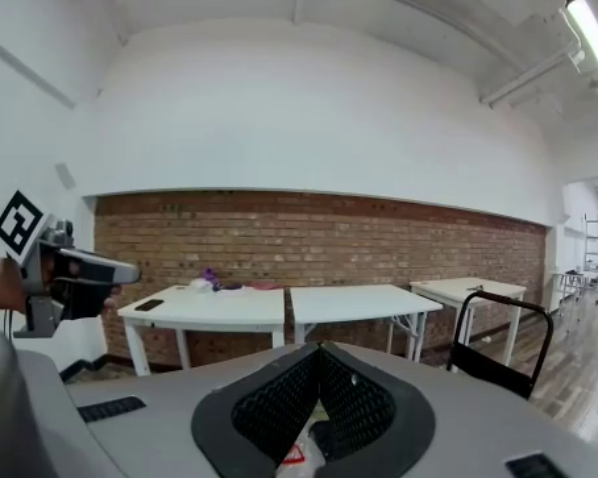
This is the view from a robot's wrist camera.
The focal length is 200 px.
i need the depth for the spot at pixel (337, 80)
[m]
I'd estimate 1.335 m.
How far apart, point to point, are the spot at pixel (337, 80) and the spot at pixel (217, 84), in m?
Straight line: 0.912 m.
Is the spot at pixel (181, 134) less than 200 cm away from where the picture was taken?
yes
